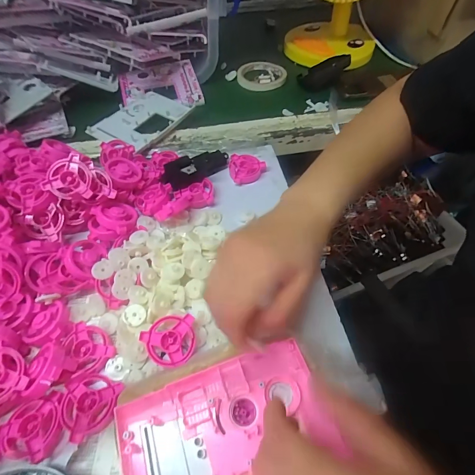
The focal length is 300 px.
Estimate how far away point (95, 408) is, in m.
0.268
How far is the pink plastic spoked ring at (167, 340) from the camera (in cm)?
30.0
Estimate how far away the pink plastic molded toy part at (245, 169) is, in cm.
45.4
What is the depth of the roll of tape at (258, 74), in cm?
61.9
